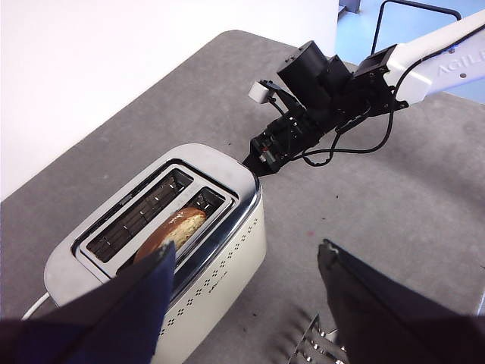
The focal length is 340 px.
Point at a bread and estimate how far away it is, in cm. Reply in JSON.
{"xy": [177, 229], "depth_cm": 37.7}
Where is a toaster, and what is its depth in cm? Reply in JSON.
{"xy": [217, 261], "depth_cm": 37.9}
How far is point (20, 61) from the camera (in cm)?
59.1
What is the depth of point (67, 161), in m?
0.720
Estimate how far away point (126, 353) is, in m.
0.090
